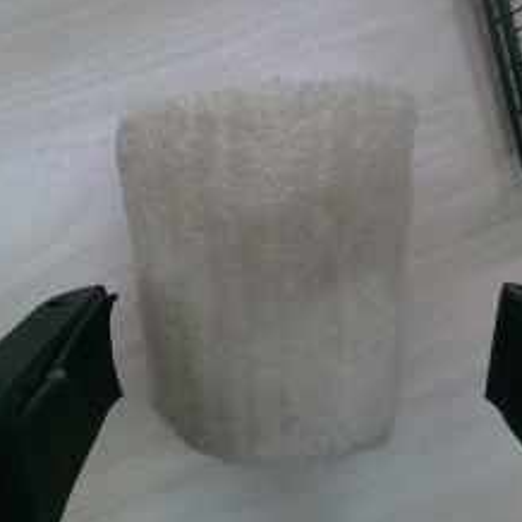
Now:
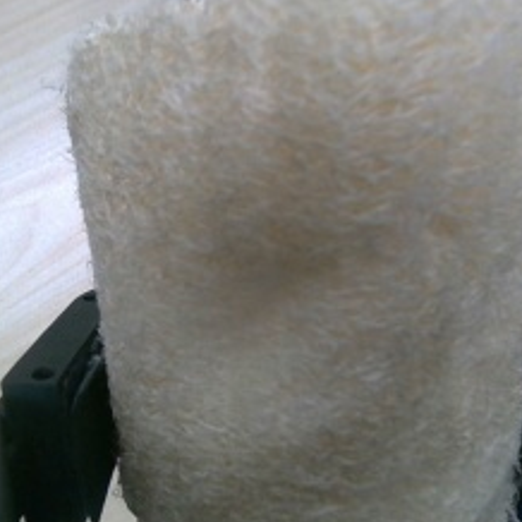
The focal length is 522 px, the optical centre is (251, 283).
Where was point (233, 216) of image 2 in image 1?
moved
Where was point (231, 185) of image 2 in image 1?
moved
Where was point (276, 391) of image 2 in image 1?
moved
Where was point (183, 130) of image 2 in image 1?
moved
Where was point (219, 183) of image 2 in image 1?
moved
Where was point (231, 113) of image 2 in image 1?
moved
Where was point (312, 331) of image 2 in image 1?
moved
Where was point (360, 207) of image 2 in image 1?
moved
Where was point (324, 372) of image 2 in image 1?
moved
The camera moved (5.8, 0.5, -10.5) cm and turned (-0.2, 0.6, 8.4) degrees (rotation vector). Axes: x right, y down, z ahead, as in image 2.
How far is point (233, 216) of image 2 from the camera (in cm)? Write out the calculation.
Same point in image 1: it moved, so can't triangulate
Depth by eye ≈ 4.0 cm
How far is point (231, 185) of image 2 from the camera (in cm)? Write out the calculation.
Same point in image 1: it moved, so can't triangulate
Depth by eye ≈ 3.9 cm
